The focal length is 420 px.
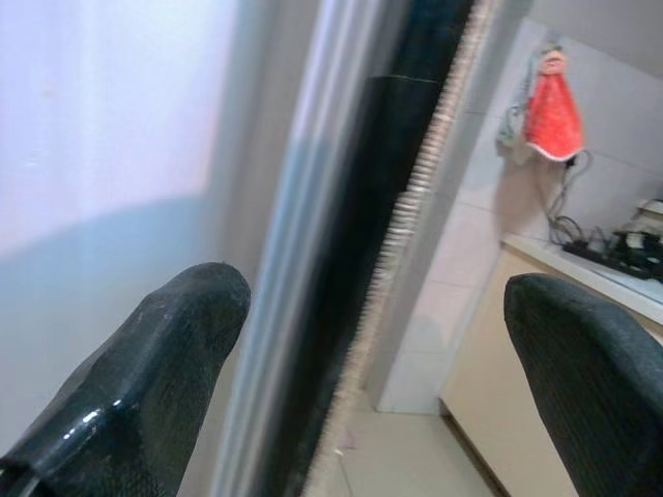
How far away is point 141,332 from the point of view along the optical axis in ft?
0.214

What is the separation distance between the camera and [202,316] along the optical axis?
0.077m

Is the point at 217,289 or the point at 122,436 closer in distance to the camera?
the point at 122,436

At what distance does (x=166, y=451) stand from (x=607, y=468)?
6.8 cm

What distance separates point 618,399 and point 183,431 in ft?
0.224

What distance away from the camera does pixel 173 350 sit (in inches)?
2.68

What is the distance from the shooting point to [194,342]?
0.074 metres

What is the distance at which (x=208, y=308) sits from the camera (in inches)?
3.13

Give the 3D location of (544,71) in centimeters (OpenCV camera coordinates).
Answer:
(45.4, -39.1, 91.5)

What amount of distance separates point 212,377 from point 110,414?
0.086 ft

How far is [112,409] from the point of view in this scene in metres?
0.057

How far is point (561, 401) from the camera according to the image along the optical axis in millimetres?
77

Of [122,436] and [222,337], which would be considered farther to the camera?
[222,337]

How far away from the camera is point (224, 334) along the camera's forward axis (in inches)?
3.37

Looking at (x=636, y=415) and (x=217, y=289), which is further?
(x=217, y=289)

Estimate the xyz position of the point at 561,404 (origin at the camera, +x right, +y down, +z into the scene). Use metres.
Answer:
(0.041, 0.028, 0.077)

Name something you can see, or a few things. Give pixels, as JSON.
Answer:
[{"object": "dark door seal", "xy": [383, 206]}]
